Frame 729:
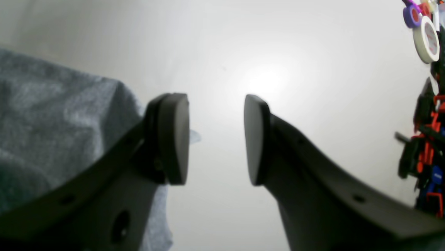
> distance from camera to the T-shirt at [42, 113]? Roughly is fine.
0.16 meters.
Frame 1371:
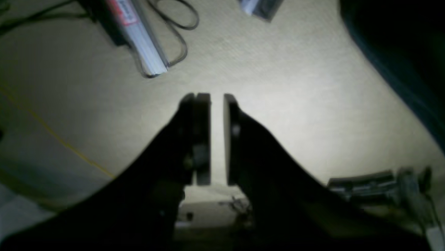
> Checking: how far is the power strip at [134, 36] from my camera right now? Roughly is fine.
0.68 meters.
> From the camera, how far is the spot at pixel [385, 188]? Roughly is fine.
1.24 meters.
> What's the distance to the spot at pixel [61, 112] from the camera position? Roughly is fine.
1.00 meters.
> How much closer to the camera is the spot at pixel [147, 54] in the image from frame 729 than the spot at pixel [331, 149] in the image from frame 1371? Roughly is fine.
0.87 meters.
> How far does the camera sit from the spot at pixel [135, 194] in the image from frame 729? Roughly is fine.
0.08 meters.
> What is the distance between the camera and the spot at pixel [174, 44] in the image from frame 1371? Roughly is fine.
0.76 meters.
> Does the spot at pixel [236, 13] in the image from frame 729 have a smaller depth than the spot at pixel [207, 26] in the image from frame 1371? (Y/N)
Y.
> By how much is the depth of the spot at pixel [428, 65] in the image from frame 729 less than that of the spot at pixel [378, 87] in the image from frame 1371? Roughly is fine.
0.28 meters.
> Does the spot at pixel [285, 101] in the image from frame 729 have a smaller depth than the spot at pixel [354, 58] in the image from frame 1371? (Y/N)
Y.
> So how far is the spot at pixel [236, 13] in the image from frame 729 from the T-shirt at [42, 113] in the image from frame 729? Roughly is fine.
0.25 meters.
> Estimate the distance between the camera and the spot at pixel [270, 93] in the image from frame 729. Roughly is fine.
0.31 meters.
